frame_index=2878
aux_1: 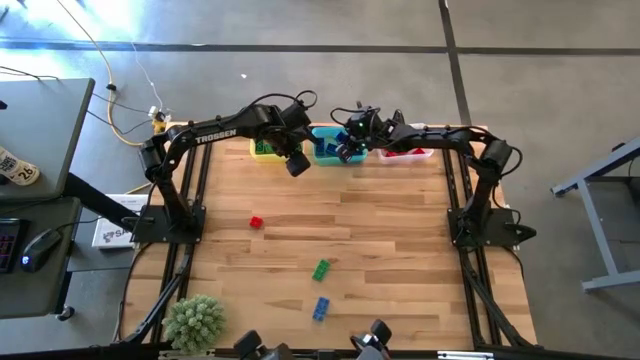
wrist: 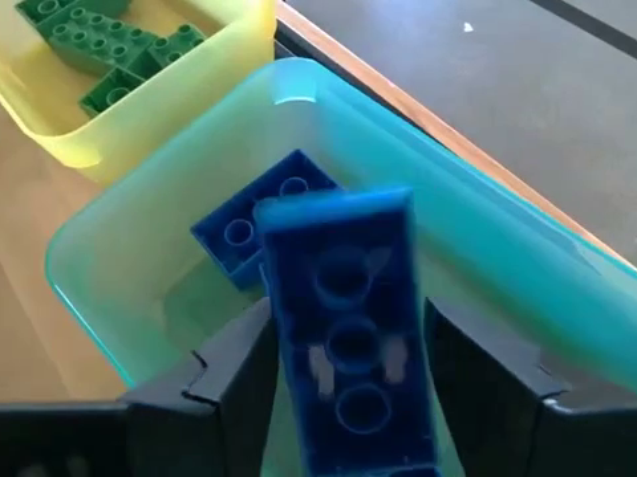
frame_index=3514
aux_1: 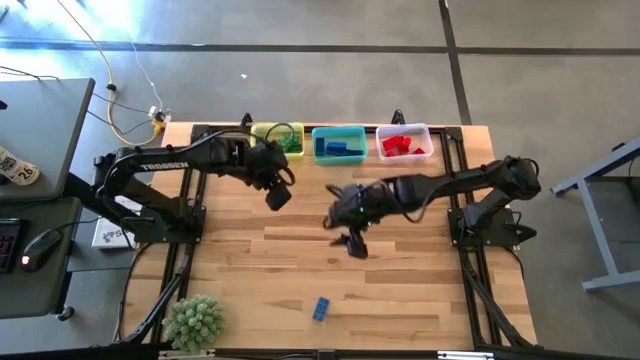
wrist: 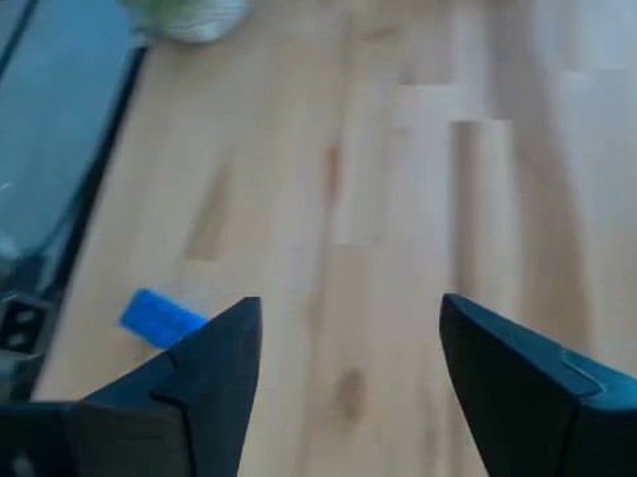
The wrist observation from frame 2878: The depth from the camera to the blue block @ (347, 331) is 91 mm.
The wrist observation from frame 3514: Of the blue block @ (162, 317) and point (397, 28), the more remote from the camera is point (397, 28).
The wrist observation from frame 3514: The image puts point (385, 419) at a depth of 283 mm.
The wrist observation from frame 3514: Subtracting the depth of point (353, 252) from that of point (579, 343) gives -55 mm.
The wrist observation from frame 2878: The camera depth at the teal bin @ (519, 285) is 174 mm.
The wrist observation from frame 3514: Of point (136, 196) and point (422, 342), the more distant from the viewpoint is point (136, 196).
